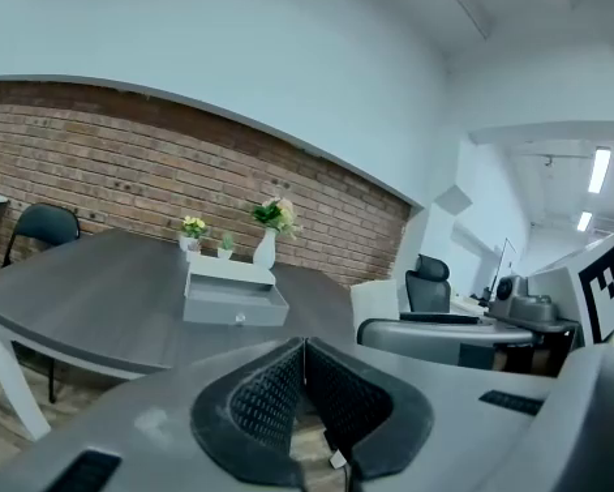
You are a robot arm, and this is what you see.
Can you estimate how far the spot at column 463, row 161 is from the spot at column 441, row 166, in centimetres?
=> 18.7
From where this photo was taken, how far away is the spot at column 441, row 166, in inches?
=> 52.4
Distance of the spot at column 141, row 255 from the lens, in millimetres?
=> 569
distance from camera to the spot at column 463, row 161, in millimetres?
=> 1242
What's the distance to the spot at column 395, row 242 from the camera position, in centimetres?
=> 153.7
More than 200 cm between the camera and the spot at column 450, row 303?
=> No
